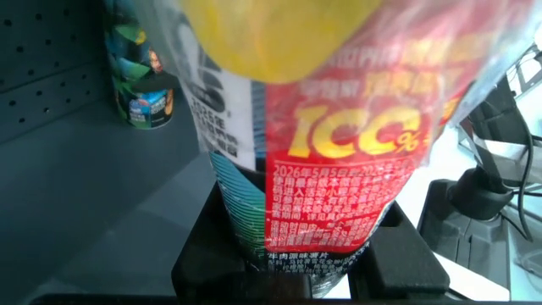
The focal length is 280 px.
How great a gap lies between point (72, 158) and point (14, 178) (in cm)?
4.5

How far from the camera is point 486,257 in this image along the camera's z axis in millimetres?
432

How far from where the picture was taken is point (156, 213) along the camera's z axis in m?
0.27

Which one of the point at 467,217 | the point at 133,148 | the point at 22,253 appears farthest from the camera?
the point at 467,217

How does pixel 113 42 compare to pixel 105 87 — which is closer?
pixel 113 42

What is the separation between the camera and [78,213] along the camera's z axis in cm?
24.0

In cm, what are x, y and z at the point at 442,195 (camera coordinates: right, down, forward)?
(31.8, 7.3, 50.7)

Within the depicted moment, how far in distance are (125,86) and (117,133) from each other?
0.07m

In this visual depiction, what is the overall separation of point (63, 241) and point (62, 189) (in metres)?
0.05

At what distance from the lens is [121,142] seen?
0.30 m

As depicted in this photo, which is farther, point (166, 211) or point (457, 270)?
point (457, 270)

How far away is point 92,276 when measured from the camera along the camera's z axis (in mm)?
215

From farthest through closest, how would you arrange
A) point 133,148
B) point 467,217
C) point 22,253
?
1. point 467,217
2. point 133,148
3. point 22,253

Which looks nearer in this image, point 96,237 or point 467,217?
point 96,237

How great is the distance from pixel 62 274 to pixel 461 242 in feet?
1.72

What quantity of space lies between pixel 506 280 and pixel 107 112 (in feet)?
1.96

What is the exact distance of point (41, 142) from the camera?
0.27m

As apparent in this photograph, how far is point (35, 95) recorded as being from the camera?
26.0 centimetres

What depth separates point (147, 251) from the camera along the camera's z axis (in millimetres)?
241

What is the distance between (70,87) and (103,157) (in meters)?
0.08

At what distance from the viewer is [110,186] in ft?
0.87

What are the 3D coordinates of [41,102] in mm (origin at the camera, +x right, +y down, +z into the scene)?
(-223, -53, 268)

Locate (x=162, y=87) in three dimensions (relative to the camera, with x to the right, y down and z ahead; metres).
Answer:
(-0.109, -0.069, 0.279)
